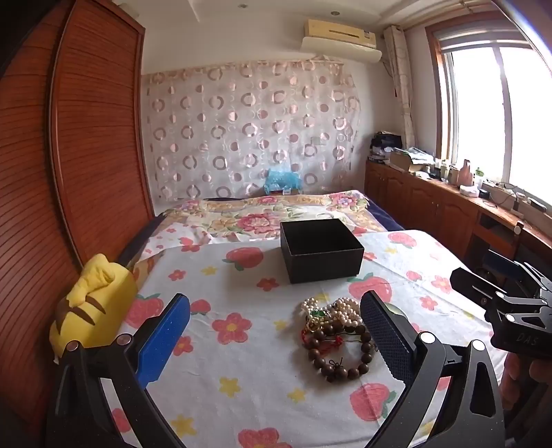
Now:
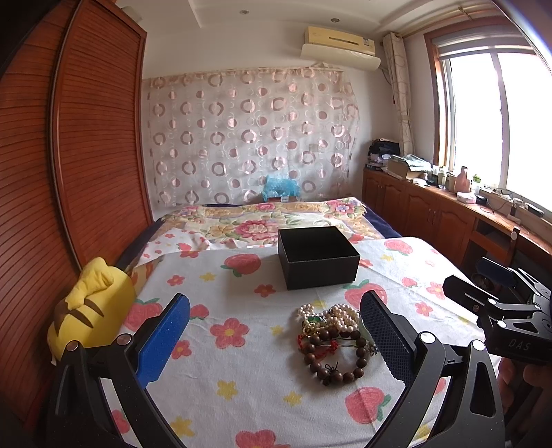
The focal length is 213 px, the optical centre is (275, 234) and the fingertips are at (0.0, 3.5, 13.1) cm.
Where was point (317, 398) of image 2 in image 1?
[322, 395]
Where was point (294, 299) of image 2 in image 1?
[297, 293]
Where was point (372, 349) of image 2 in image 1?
[376, 346]
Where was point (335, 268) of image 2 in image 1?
[339, 261]
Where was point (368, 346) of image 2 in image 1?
[373, 341]
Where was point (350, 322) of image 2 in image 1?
[355, 317]
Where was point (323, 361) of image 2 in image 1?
[327, 356]
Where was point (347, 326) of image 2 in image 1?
[351, 321]
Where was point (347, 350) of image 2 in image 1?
[352, 346]
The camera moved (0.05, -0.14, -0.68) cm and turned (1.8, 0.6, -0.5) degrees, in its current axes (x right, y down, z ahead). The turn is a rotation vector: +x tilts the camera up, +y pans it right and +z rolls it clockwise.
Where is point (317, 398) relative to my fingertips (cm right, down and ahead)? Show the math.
Same point in image 1: (322, 395)
Lens distortion: too large to triangulate
Depth ~ 17.6 cm
Right of the camera ~ 4.5 cm
Down from the camera ~ 17.8 cm
From the fingertips = (right, down, depth) - fingertips = (4.5, 17.8, 17.6) - (0.0, 3.5, 13.1) = (4.5, 14.3, 4.5) cm
Between the fingers? no
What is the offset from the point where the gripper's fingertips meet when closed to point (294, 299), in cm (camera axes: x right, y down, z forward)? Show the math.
Same point in image 1: (297, 293)
Lens distortion: small
Without the rotation = (297, 293) rotated by (-1.8, -0.6, 0.5) degrees = (294, 300)
Shift in y = 300 - 299 = 1 px, too small to triangulate
Depth ~ 32.9 cm
Right of the camera ~ 3.0 cm
Down from the camera ~ 10.4 cm
From the fingertips = (right, down, depth) - fingertips = (3.0, 10.4, 32.9) - (0.0, 3.5, 13.1) = (3.0, 6.9, 19.8) cm
Between the fingers? no
